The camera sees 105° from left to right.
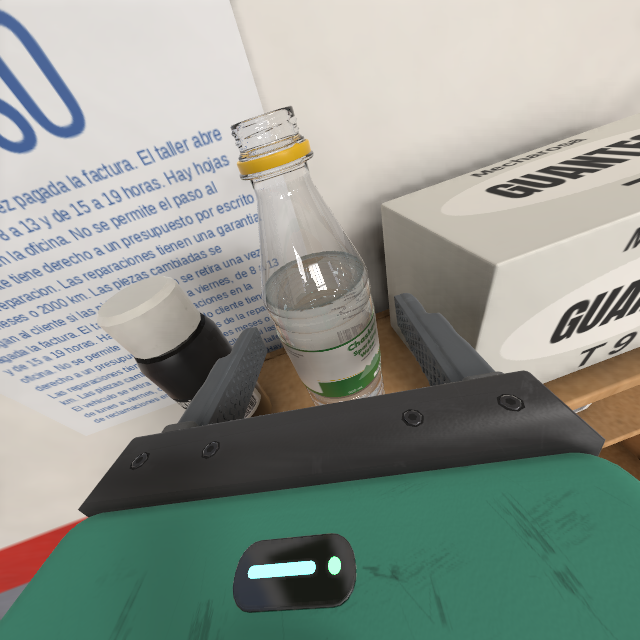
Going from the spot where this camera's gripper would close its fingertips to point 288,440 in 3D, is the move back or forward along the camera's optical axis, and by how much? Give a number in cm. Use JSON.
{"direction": "back", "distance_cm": 9.4}

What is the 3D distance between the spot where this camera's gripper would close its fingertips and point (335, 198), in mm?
134

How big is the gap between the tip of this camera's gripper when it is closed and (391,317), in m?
0.144

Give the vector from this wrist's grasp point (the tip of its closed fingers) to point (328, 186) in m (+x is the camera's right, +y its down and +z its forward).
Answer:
(0.003, -0.121, 0.062)

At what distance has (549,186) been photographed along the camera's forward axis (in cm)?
14.9

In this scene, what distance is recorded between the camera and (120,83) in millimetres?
150

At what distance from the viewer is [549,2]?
0.177 m

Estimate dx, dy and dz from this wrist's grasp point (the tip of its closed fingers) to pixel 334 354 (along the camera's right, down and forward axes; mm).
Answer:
(4, 16, -16)

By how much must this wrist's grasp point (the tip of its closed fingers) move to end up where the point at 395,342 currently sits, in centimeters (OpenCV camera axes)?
(7.9, 2.2, 11.6)

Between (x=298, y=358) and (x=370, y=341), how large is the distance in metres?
0.045

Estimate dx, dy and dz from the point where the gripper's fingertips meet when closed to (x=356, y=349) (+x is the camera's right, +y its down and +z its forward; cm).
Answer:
(1.7, 1.4, -1.1)

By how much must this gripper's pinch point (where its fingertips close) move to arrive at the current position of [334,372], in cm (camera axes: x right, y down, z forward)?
(0.5, 2.9, -0.5)

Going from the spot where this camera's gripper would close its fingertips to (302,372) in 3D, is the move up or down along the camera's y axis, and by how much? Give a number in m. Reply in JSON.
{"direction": "down", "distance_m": 0.031}

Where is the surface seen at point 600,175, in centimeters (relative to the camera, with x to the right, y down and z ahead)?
(16.5, -8.5, 14.3)

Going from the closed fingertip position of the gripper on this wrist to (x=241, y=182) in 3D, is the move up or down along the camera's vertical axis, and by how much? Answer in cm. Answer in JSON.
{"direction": "up", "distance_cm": 11.4}

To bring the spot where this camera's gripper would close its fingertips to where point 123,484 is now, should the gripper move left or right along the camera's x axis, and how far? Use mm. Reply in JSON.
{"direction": "left", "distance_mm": 52}

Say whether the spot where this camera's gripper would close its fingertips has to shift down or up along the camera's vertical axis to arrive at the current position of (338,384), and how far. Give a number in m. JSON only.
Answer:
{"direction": "down", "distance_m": 0.038}

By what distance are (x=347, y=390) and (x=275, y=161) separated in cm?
13.2

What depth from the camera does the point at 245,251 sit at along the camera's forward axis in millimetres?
230
